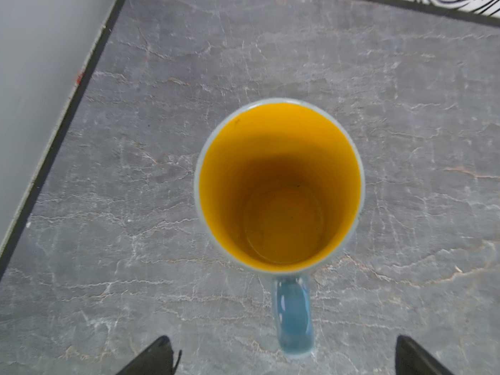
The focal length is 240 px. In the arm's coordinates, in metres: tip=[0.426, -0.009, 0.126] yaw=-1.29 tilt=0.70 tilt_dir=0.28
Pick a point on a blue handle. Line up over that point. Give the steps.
Blue handle: pixel (293, 318)
Spot straight below the gripper: (285, 330)
Error right in the picture: about 0.004 m
Error up in the picture: about 0.005 m
Picture right, in the arm's axes = (cos(yaw), sin(yaw)) = (cos(-1.29), sin(-1.29)) = (0.277, -0.961)
Picture up, in the arm's axes = (-sin(yaw), cos(yaw)) = (0.961, 0.277)
Move = error right * picture right + error up * picture up = 0.004 * (0.277, -0.961) + 0.005 * (0.961, 0.277) = (0.006, -0.002) m
Goal = tip + move = (0.426, -0.009) + (0.006, -0.002) = (0.432, -0.011) m
Length of the move = sqrt(0.006^2 + (-0.002)^2) = 0.006 m
Lined up before the move (within 0.02 m)? 0.006 < 0.02, so yes
